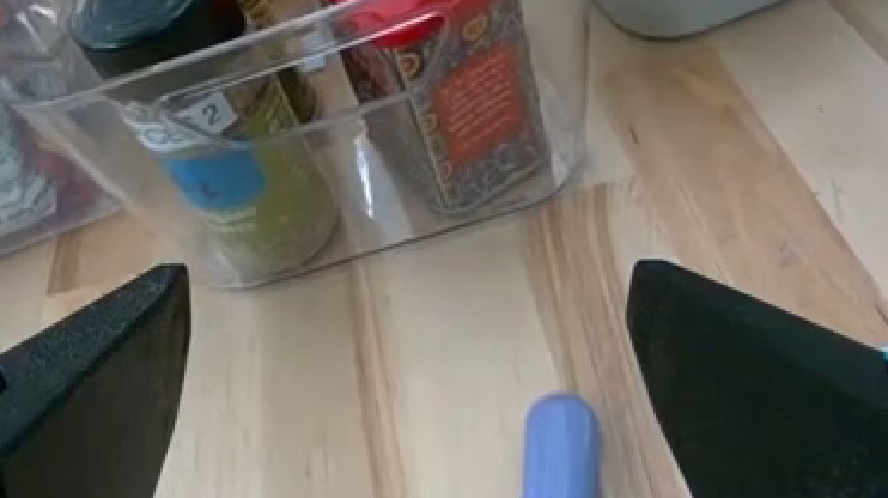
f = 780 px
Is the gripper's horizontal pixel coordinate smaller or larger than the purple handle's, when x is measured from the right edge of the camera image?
Larger.
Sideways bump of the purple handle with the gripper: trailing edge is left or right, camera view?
Left.
